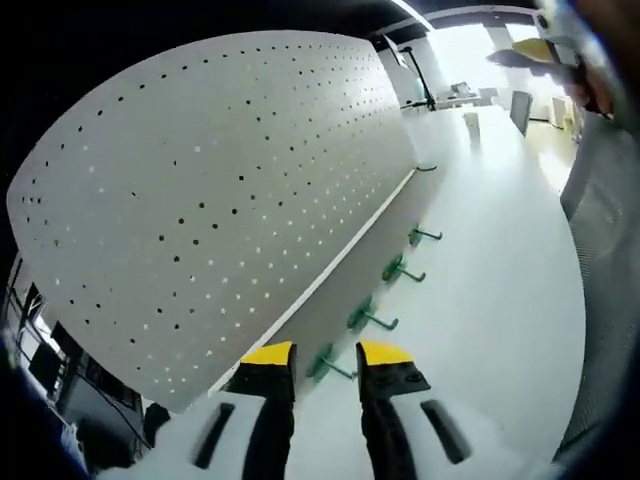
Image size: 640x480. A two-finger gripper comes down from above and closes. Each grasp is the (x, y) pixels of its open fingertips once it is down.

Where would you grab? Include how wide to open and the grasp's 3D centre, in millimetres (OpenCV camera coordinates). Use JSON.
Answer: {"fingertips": [[376, 278], [409, 265]], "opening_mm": 45, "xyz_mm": [86, 33, 254]}

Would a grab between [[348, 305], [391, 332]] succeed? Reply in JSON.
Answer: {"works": true}

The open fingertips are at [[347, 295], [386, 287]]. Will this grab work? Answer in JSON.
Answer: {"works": false, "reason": "misses"}

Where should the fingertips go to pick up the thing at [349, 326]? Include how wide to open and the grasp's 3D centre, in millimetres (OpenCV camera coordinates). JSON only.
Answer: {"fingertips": [[354, 306], [382, 331]], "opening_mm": 50, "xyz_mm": [47, 79, 216]}

